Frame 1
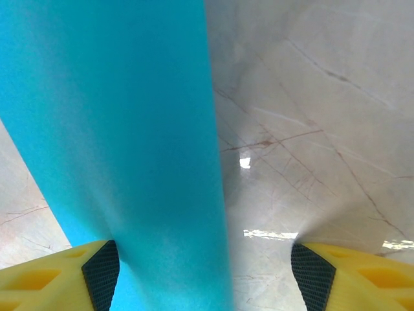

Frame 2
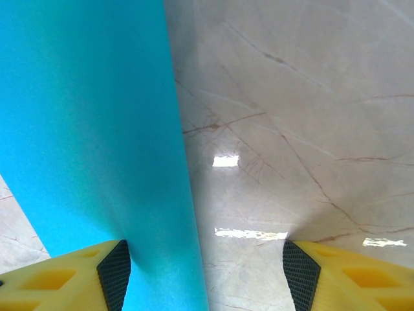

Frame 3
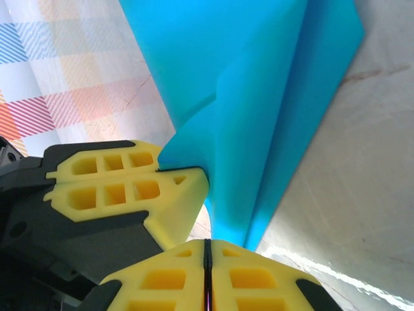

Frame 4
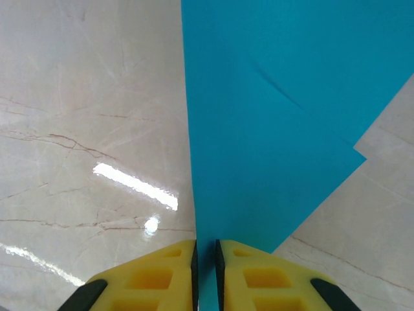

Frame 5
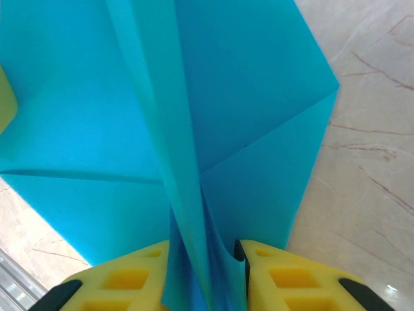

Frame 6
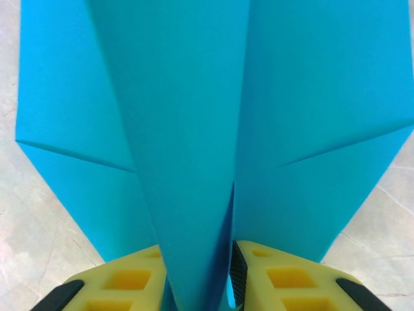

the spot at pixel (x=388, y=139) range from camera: 77 millimeters
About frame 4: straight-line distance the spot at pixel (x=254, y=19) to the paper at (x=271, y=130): 39 millimeters
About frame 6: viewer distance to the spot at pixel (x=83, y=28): 72 millimeters
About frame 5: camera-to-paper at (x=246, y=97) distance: 78 millimeters
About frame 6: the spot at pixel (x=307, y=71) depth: 72 millimeters
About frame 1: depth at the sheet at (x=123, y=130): 77 millimeters
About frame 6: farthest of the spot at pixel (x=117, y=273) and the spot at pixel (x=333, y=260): the spot at pixel (x=333, y=260)
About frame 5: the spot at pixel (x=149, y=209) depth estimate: 103 millimeters
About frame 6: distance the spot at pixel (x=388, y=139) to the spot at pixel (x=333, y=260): 46 millimeters
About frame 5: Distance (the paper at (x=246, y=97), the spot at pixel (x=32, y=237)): 182 millimeters
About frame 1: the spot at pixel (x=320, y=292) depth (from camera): 76 millimeters
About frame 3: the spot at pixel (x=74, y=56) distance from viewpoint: 252 millimeters
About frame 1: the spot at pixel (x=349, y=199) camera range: 73 millimeters
